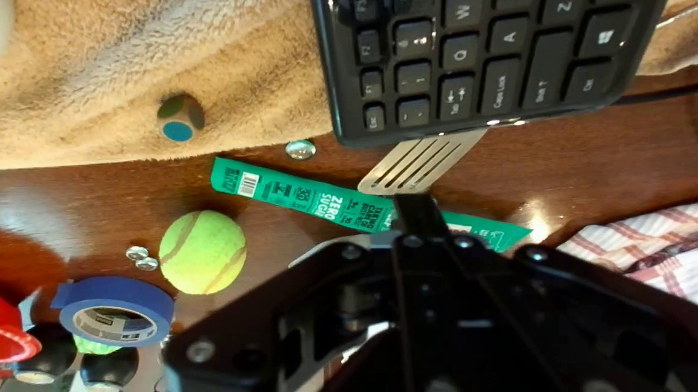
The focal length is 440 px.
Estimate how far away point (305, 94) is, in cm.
24.6
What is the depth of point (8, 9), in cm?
19.3
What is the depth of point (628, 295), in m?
0.103
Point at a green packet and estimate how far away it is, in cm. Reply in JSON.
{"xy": [360, 211], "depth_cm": 32.3}
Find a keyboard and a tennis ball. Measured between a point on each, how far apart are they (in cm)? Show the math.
Keyboard: pixel (473, 42), depth ≈ 17.6 cm
Tennis ball: pixel (204, 241), depth ≈ 31.3 cm
Gap across the image ≈ 17.6 cm
Depth gap = 31.3 - 17.6 = 13.7 cm
Total distance = √(gap across the image² + depth gap²) = √(17.6² + 13.7²) = 22.3 cm
